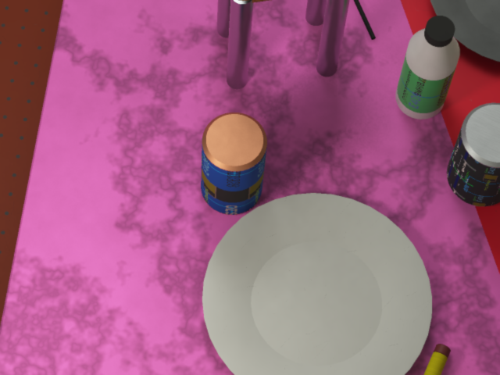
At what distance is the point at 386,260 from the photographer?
1.732 m

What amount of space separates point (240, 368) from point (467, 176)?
31.1cm

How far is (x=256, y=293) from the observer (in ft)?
5.638

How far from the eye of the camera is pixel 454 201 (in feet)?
5.818

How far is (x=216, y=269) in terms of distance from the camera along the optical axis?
171.6 cm

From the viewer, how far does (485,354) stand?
1705 millimetres

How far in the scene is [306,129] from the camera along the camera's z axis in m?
1.802

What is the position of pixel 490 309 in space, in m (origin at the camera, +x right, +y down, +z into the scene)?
(0.252, 0.128, 1.725)

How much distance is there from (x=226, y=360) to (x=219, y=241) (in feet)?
0.428

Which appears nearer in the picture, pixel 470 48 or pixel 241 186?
pixel 241 186

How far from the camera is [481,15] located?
1862 millimetres

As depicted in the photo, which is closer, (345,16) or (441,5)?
(345,16)

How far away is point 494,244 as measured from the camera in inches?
69.05

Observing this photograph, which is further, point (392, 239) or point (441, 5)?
point (441, 5)

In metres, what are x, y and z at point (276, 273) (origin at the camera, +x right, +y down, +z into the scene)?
(0.028, 0.090, 1.728)

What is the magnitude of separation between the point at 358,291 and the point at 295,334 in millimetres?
82

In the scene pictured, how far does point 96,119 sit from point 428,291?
1.336 feet
